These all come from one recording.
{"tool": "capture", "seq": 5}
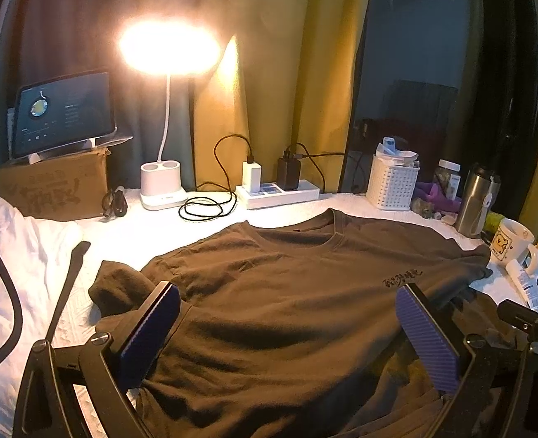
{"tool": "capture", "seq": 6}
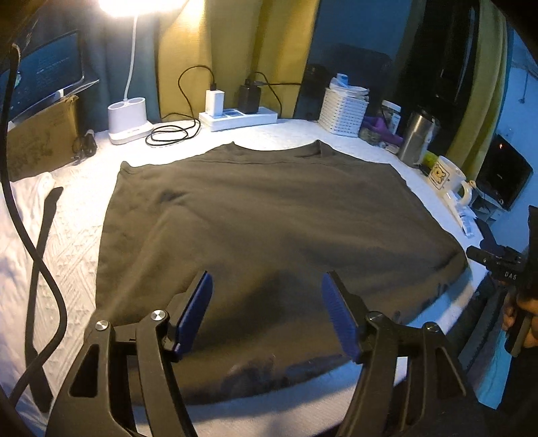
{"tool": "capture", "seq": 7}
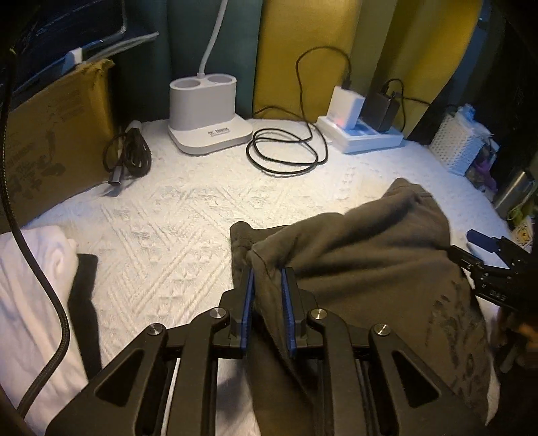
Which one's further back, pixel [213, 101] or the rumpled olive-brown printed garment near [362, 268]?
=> pixel [213, 101]
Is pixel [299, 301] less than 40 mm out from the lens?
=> No
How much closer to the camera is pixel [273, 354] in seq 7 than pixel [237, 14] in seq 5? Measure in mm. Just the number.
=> 238
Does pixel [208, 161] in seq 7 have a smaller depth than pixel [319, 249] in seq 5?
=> Yes
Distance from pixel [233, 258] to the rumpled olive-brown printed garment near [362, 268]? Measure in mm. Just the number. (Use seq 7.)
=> 95
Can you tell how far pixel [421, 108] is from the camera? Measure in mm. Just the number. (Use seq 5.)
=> 646
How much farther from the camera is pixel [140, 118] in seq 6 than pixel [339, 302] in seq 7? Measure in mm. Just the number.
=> 223
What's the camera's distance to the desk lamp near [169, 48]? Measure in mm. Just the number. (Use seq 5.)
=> 341
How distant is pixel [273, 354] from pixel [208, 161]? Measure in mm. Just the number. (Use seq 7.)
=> 197
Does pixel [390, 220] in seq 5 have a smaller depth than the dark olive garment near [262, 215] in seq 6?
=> No
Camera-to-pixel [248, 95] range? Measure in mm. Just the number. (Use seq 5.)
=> 471
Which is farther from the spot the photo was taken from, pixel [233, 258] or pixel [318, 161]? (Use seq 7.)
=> pixel [318, 161]
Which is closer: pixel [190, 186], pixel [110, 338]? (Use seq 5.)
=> pixel [110, 338]
